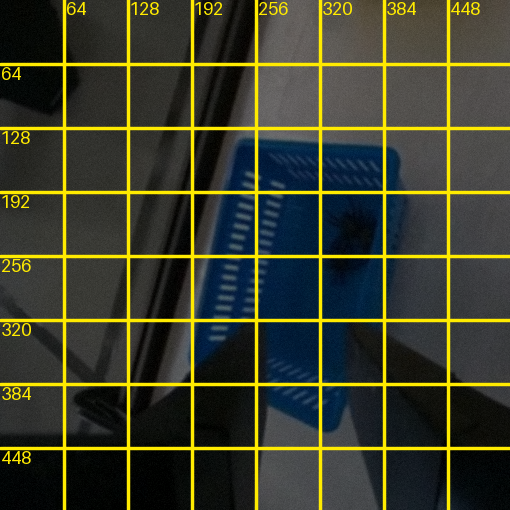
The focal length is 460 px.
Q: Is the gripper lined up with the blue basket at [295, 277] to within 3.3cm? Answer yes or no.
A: No.
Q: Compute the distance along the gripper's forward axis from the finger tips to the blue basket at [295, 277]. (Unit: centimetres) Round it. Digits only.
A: 20
